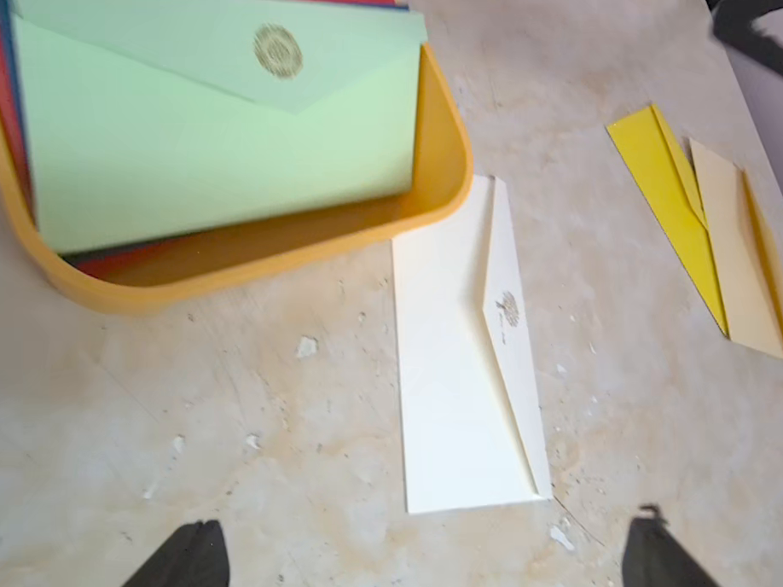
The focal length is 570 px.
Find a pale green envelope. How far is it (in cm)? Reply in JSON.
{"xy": [197, 143], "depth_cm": 27.2}
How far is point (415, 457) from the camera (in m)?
0.335
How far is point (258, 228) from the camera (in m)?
0.332
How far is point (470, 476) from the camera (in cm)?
35.0
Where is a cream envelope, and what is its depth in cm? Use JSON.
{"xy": [470, 407], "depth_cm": 36.8}
